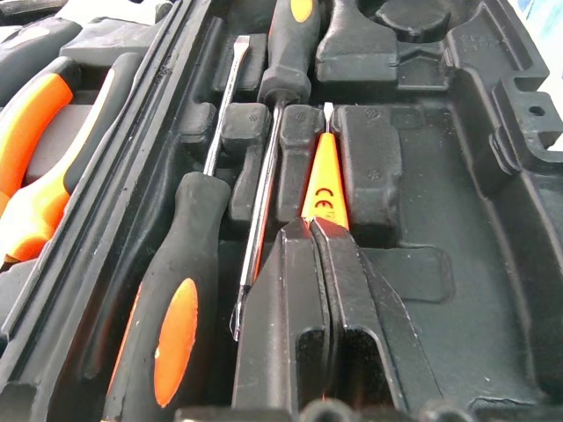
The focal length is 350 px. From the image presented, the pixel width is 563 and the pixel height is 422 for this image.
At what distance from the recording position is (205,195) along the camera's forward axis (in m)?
0.113

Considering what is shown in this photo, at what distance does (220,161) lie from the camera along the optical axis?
5.09 inches

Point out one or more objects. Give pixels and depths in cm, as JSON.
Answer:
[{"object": "slim orange tester screwdriver", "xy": [325, 180], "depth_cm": 11.3}]

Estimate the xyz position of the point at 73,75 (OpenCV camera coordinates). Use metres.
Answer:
(-0.099, -0.065, 0.164)

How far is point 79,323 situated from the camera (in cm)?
8.8

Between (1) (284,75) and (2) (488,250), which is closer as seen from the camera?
(2) (488,250)

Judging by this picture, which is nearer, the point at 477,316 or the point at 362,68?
the point at 477,316

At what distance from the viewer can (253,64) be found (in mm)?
161

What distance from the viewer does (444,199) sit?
4.86 inches

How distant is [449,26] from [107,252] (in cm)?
17.8

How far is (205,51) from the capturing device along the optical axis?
160 millimetres

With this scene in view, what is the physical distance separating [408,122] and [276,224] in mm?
76

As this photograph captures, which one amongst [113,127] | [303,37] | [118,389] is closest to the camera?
[118,389]

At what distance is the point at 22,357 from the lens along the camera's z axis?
3.37 inches

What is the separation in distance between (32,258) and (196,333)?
0.063 metres

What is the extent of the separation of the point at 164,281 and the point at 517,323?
10.0 centimetres

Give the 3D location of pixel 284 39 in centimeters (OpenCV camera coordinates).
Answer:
(0.2, -7.7, 15.4)

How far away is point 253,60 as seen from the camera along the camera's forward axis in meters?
0.163
